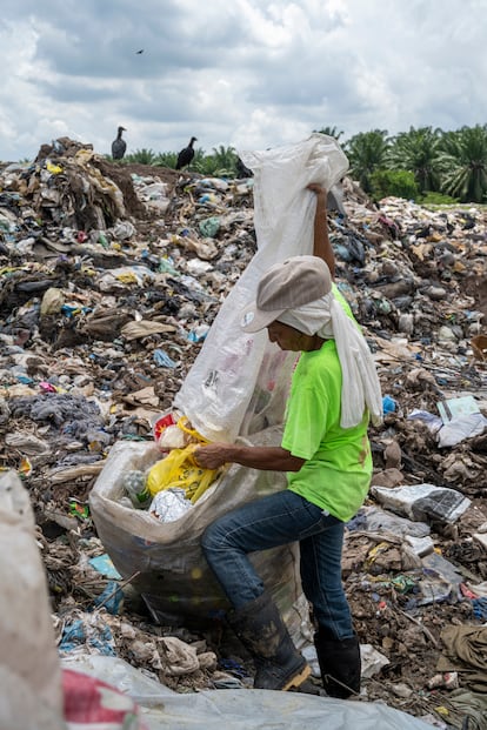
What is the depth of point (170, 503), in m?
2.95
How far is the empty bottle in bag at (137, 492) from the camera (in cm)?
316.0
